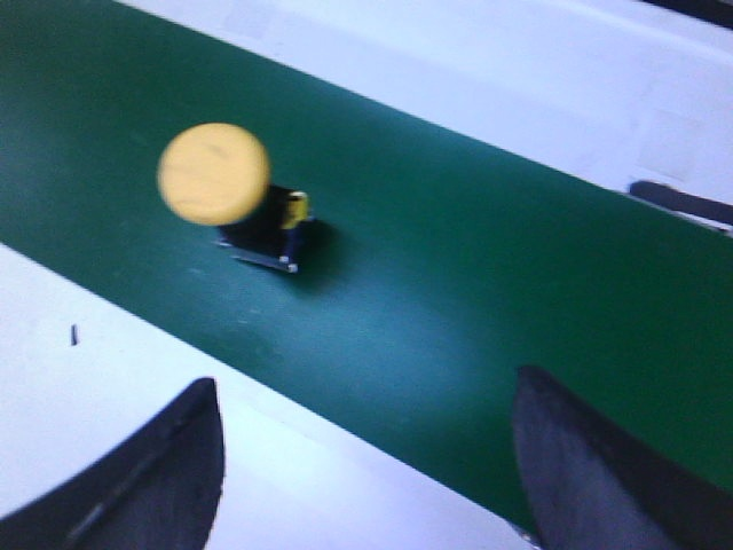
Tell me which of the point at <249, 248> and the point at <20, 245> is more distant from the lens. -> The point at <20, 245>.
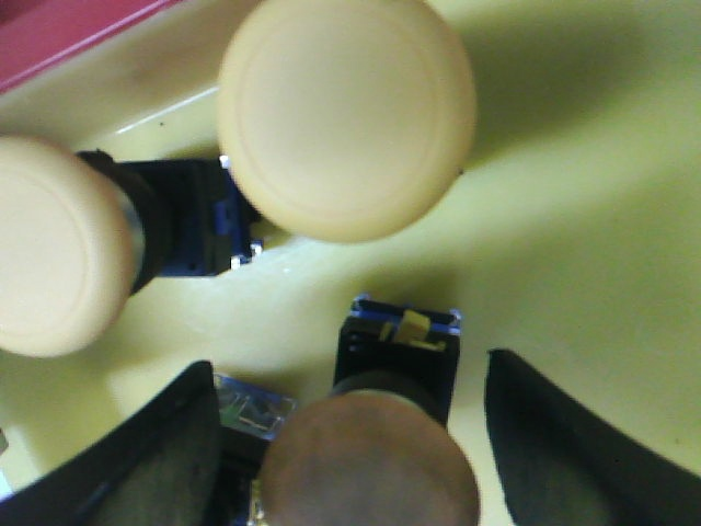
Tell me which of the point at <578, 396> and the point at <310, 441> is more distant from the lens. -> The point at <578, 396>.
